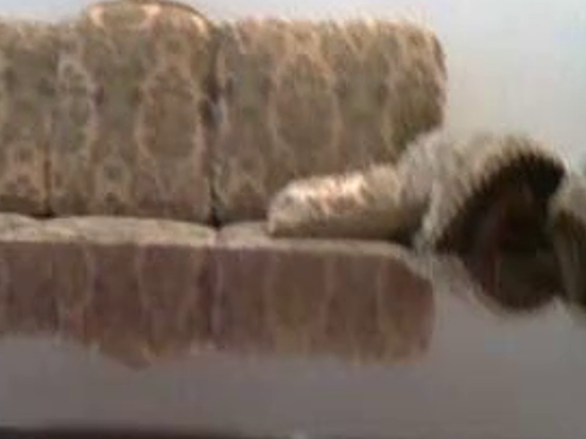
### Depth to the spot at (554, 137), please.
A. 1.53 metres
B. 2.76 metres
C. 4.98 metres
B.

### which is nearer, the spot at (485, 184) or the spot at (29, 182)
A. the spot at (485, 184)
B. the spot at (29, 182)
A.

### From this vantage point, how far off is the spot at (470, 422)?
A. 0.37 metres
B. 0.65 metres
C. 1.14 metres
B.

